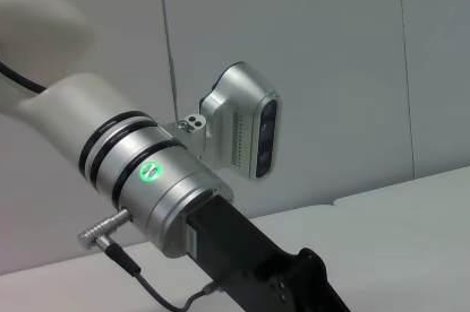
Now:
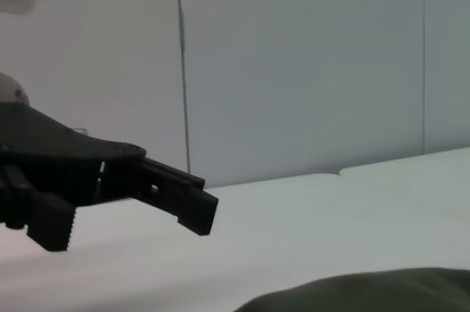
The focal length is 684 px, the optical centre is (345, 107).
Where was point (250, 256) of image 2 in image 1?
hidden
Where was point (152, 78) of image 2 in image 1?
hidden
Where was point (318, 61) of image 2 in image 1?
[306, 95]
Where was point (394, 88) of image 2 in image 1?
[381, 116]
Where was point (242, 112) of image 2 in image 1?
hidden
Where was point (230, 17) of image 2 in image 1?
[217, 60]
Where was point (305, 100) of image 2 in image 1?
[295, 134]
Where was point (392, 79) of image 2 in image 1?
[378, 107]
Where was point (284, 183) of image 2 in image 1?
[281, 217]
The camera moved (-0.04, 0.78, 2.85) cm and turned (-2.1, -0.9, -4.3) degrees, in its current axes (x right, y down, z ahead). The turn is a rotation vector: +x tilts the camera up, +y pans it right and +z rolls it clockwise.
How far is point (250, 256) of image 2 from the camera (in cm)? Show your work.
In image 1: hidden, so can't triangulate
Depth by eye ≈ 63.6 cm
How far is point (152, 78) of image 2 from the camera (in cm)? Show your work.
In image 1: hidden, so can't triangulate
Depth by eye ≈ 84.0 cm
